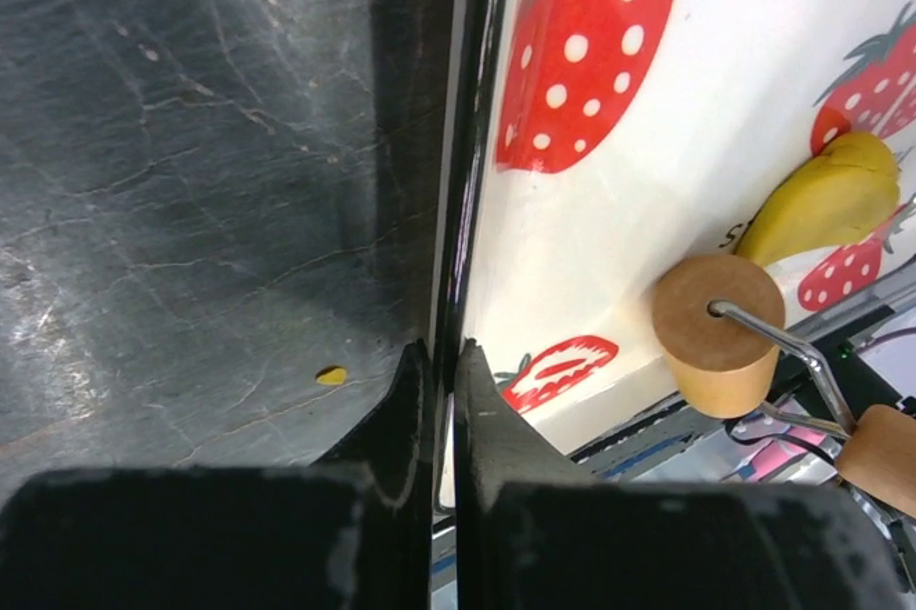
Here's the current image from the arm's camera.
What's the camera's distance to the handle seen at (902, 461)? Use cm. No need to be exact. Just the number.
18
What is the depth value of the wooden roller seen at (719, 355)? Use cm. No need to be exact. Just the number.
18
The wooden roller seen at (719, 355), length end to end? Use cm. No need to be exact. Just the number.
6
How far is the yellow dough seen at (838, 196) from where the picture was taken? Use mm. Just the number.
195
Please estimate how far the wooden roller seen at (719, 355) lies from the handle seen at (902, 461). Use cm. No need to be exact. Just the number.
6
